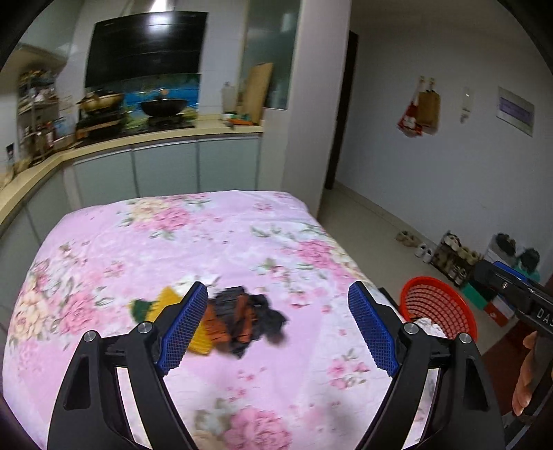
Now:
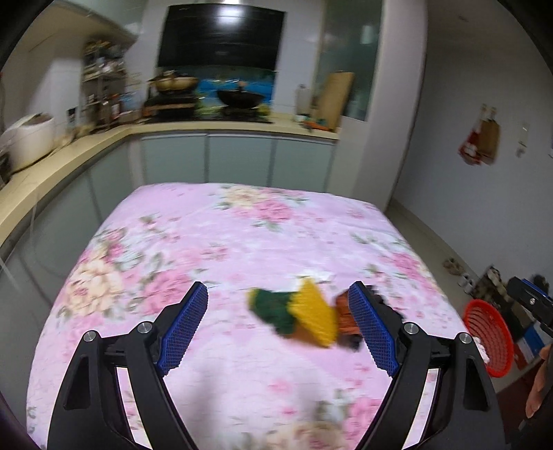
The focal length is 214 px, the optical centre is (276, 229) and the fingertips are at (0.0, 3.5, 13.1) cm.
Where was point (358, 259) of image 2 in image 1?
[253, 255]
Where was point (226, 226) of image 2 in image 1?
[127, 242]
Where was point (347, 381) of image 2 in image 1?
[229, 390]
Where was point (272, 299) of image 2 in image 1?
[144, 309]
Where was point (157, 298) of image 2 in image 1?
[69, 318]
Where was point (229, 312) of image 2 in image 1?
[120, 324]
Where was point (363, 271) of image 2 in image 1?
[257, 268]
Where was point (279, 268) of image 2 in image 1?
[168, 277]
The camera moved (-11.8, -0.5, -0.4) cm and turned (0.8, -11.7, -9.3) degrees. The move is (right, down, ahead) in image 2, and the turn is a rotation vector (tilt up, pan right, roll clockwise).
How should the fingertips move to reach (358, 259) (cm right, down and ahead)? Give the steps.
Match in image 1: (253, 255)
Lens distortion: too large to triangulate
Depth by eye ≈ 35.7 cm
Right of the camera ≈ 14.5 cm
Down from the camera ≈ 5.2 cm
From the fingertips = (right, down, depth) - fingertips = (14.5, 5.2, 35.7) - (0.0, 3.5, 13.1) = (14.5, 1.7, 22.6) cm
Between the fingers? no
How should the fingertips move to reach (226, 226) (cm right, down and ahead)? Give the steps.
Match in image 1: (127, 242)
Lens distortion: too large to triangulate
Depth by eye ≈ 37.9 cm
Right of the camera = (x - centre x) × depth / focal length = (226 - 276) × 37.9 / 214 = -8.9 cm
Down from the camera = (y - centre y) × depth / focal length = (226 - 229) × 37.9 / 214 = -0.5 cm
From the fingertips = (right, down, depth) - fingertips = (-8.9, -0.5, 37.9) - (0.0, 3.5, 13.1) = (-8.9, -4.0, 24.8) cm
Between the fingers? no
